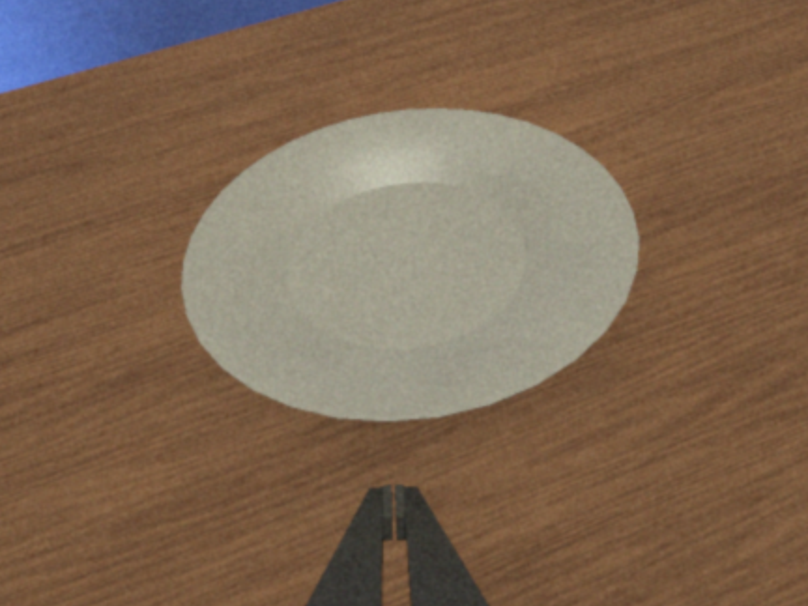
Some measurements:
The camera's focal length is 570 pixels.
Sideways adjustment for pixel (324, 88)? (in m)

0.04 m left.

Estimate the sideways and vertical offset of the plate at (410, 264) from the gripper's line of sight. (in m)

0.01 m right / 0.06 m up.

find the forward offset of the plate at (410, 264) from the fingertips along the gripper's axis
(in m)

0.08 m.

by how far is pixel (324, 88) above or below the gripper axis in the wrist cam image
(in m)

0.16 m up.

